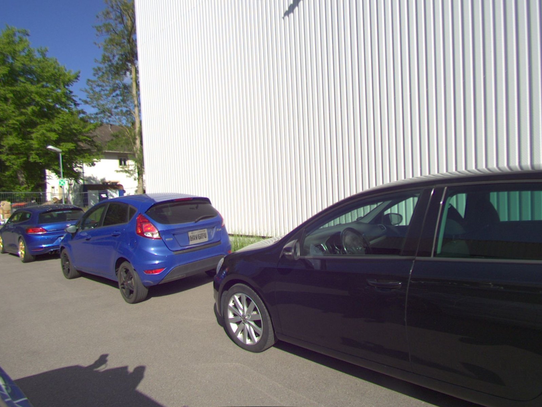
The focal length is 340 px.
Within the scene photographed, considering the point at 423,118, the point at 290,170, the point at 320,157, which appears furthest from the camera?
the point at 290,170

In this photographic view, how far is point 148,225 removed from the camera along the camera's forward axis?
4413 mm

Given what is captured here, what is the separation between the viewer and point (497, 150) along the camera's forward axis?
5.57 metres

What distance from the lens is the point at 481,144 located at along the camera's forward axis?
5690mm

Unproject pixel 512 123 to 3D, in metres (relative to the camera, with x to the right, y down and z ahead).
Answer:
(3.80, -1.23, 5.43)

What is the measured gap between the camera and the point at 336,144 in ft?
24.8

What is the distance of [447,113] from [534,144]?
137 cm

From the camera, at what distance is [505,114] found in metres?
5.47

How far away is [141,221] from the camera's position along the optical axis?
444 centimetres

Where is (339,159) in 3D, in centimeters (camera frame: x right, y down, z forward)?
(151, -93, 746)

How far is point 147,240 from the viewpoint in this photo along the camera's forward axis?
4.34 m

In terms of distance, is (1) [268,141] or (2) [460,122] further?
(1) [268,141]

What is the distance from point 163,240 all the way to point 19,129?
25348 millimetres

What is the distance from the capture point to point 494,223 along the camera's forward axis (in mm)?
2993

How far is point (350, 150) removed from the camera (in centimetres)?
734

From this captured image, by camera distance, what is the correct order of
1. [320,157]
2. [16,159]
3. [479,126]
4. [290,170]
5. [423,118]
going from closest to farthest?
[479,126] < [423,118] < [320,157] < [290,170] < [16,159]

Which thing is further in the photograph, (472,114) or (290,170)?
(290,170)

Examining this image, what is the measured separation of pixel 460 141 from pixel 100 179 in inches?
1772

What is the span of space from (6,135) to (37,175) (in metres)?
3.52

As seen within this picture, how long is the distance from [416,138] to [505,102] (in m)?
1.40

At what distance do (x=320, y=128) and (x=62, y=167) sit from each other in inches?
976

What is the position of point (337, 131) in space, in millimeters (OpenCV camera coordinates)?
(1474, -1540, 7485)

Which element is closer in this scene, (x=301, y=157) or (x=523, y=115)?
(x=523, y=115)
